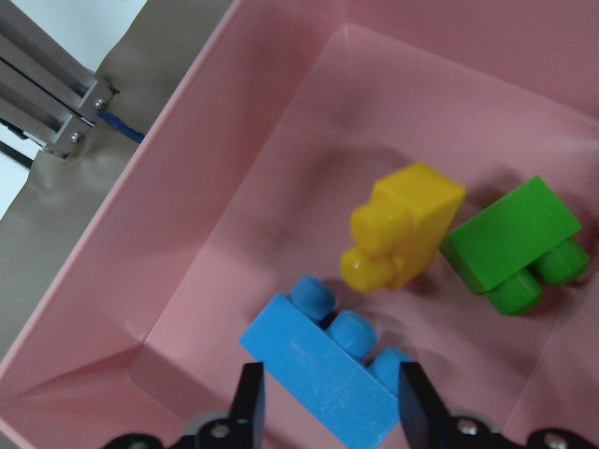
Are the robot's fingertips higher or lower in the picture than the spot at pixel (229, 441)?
higher
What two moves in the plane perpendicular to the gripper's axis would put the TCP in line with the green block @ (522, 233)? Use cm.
right: 10.9 and up: 4.4
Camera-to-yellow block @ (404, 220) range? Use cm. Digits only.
21.5
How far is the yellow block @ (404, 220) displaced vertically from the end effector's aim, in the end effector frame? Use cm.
up: 5.4
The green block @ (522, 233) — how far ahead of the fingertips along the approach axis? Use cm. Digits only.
8.6
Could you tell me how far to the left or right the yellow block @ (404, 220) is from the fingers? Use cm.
right: 3.8
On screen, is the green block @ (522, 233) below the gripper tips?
no
